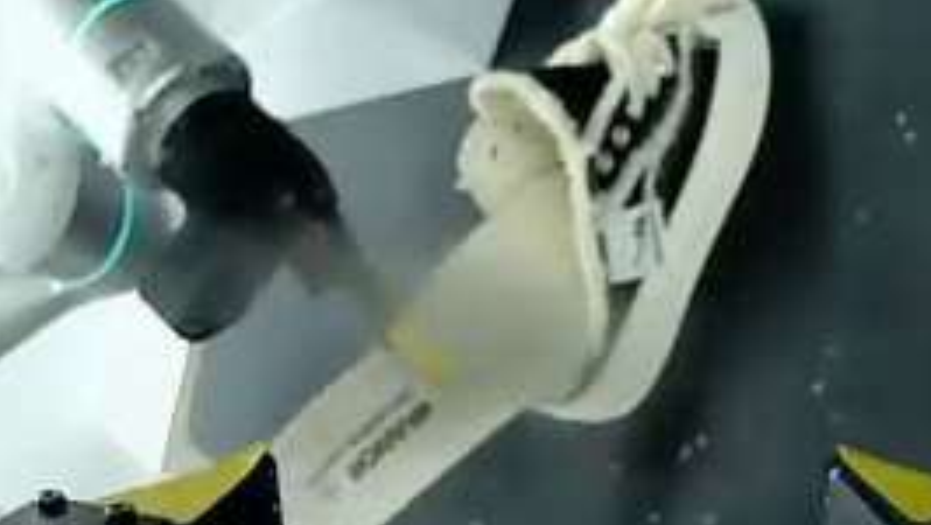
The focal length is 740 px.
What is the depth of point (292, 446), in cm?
31.9
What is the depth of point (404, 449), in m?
0.325
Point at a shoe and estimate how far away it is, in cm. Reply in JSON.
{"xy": [642, 110], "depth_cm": 35.5}
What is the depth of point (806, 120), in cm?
36.8
